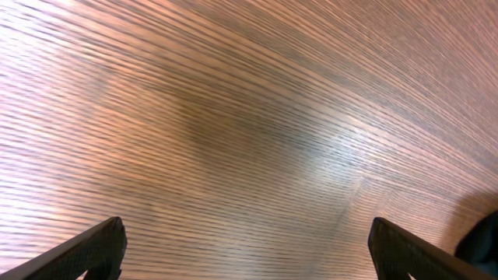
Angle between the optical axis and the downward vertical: 28 degrees
